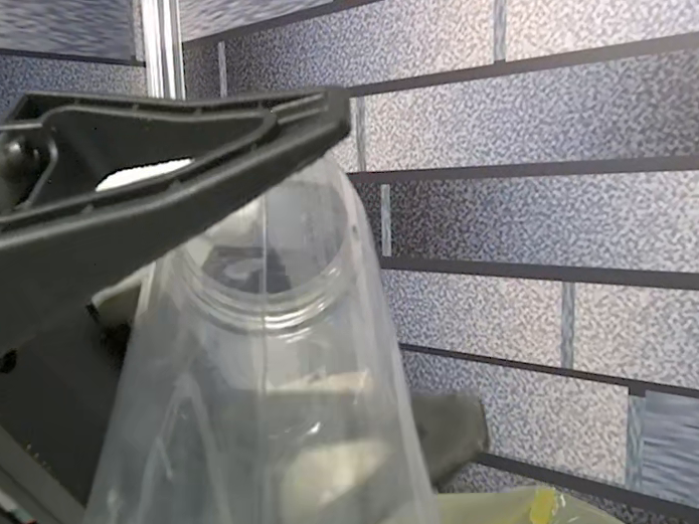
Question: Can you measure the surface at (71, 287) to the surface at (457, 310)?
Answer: 60.4 centimetres

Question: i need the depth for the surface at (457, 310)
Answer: 69.8 centimetres

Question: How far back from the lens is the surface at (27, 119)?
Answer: 15.3 centimetres

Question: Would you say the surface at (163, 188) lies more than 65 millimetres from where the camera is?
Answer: yes

